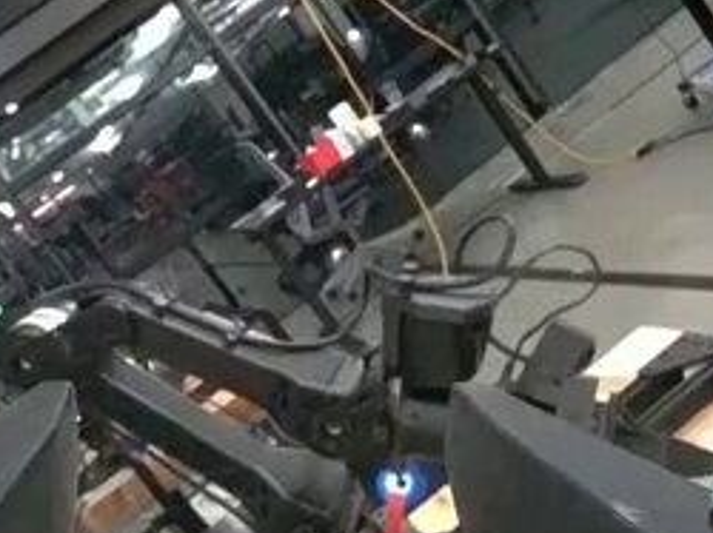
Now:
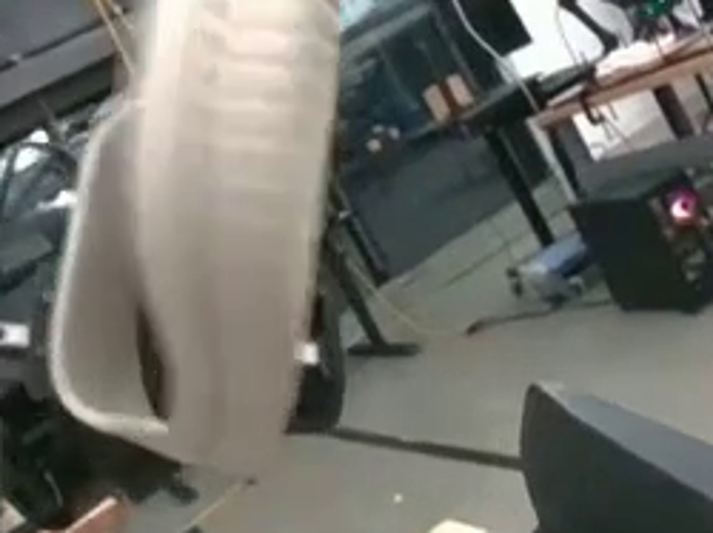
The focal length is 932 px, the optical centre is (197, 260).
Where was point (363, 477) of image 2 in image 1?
[537, 313]
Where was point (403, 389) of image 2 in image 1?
[571, 221]
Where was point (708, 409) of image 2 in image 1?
out of view
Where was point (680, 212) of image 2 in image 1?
out of view
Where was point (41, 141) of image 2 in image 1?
[171, 15]
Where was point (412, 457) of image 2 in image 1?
[587, 288]
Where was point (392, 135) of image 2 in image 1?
out of view
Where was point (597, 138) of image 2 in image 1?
out of view
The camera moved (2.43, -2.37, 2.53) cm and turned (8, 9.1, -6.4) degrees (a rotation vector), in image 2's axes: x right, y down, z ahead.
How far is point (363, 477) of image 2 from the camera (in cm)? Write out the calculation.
Match in image 1: (537, 313)
Lens distortion: small
Corrected for the turn = (537, 313) rotated by (-8, -9.1, 6.4) degrees = (367, 469)
Parallax in y = 469 - 477 = -8 px, too small to triangulate
Depth: about 360.0 cm
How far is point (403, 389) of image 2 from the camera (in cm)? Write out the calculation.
Match in image 1: (571, 221)
Lens distortion: small
Corrected for the turn = (571, 221) rotated by (-8, -9.1, 6.4) degrees = (405, 382)
Parallax in y = 382 - 389 = -7 px, too small to triangulate
Depth: about 428.9 cm
